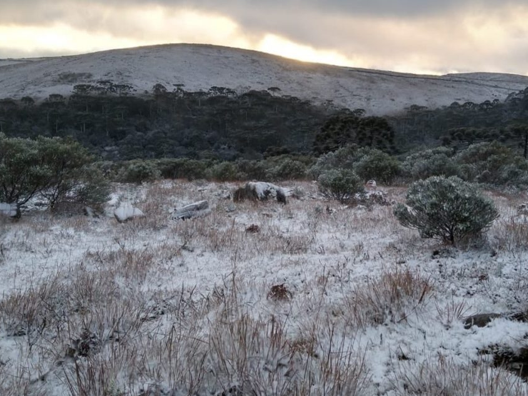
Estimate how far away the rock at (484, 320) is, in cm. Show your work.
Endpoints: (463, 321), (500, 316)
True size ≈ 28.4 cm
Size in pixels = √((500 − 463)² + (321 − 316)²) = 37 px
Focal length ≈ 350 px
Distance from the camera = focal length × true size ÷ size in pixels = 350 × 28.4 ÷ 37 = 268.6 cm
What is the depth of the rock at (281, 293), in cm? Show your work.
Endpoints: (267, 293), (292, 293)
True size ≈ 23.6 cm
Size in pixels = 292 − 267 = 25 px
Distance from the camera = focal length × true size ÷ size in pixels = 350 × 23.6 ÷ 25 = 330.4 cm
